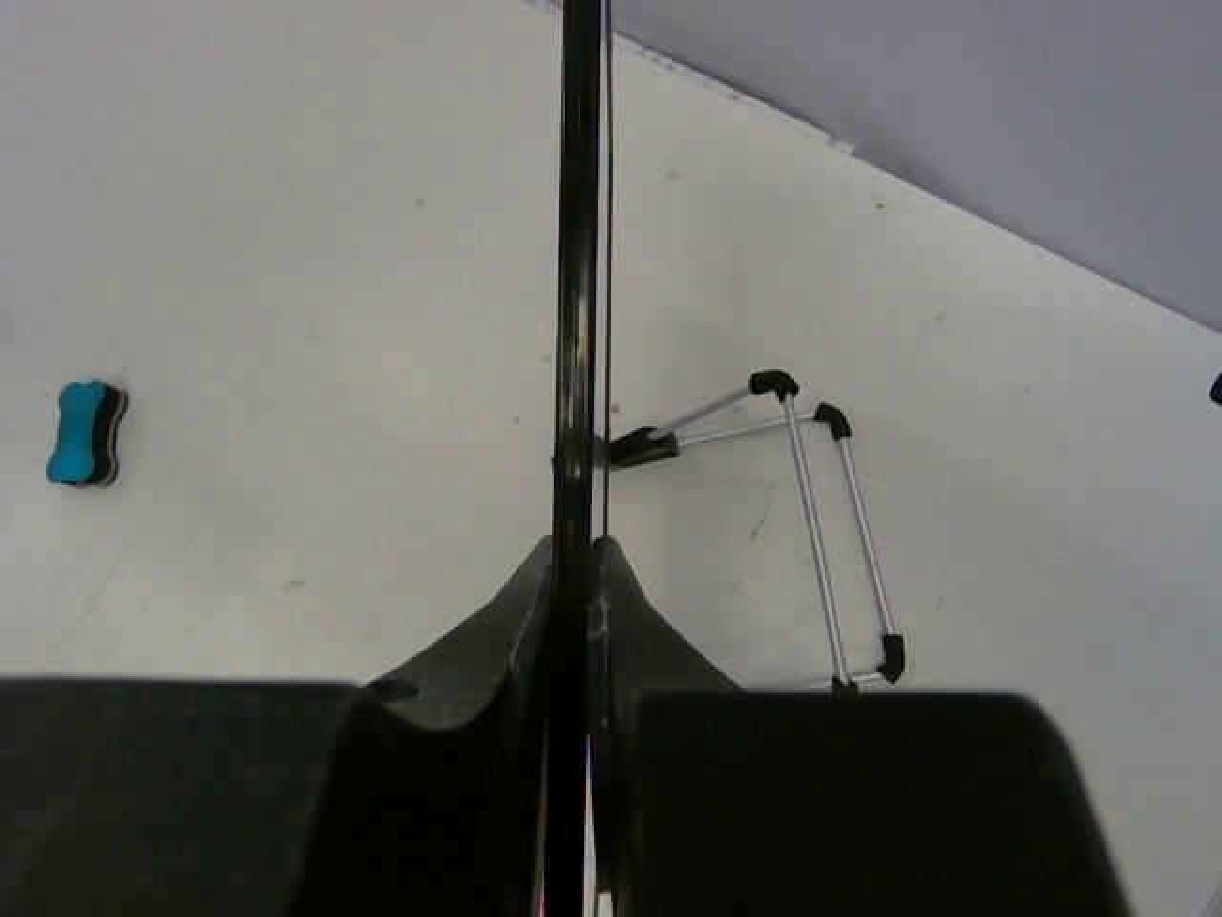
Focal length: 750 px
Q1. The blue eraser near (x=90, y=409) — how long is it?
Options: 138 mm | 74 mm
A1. 74 mm

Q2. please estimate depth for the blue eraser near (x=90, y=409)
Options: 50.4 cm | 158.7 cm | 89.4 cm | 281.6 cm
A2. 50.4 cm

